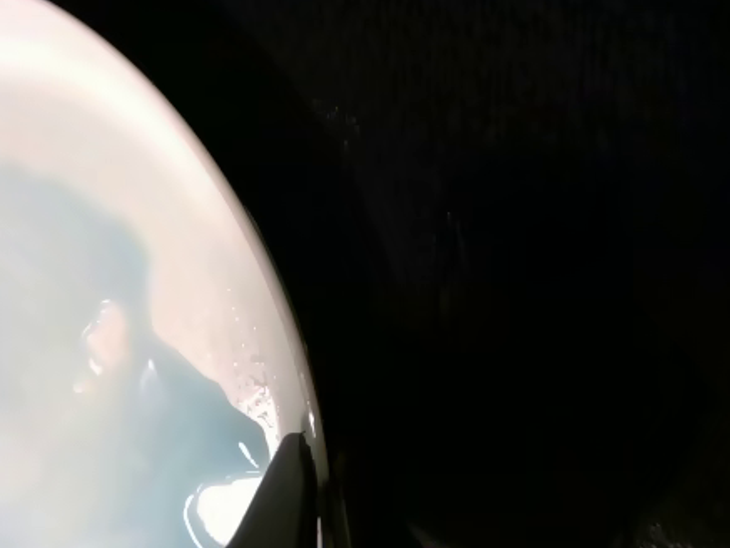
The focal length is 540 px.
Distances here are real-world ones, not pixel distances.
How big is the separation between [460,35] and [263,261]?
0.050 meters

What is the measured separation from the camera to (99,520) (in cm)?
11.5

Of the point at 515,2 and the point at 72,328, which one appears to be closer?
the point at 515,2

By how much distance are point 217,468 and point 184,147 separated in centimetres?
6.3

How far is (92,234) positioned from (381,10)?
71 millimetres

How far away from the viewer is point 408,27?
0.089 meters

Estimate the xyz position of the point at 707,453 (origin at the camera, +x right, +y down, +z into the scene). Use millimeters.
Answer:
(50, 26, 85)

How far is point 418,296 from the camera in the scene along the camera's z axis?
0.306 ft

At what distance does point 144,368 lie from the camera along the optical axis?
0.108 m

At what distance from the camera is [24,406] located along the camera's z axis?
11.7 cm

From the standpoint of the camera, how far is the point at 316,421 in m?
0.091

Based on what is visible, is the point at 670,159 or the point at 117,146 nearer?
the point at 670,159

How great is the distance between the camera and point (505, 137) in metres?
0.087

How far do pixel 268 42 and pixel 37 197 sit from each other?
0.061 meters

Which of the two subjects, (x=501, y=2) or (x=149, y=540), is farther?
(x=149, y=540)

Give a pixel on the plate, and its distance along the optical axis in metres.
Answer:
[29, 279], 0.113 metres

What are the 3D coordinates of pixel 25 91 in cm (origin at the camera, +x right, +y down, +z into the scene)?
(-7.2, -3.9, 10.7)

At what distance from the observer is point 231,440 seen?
0.342 feet
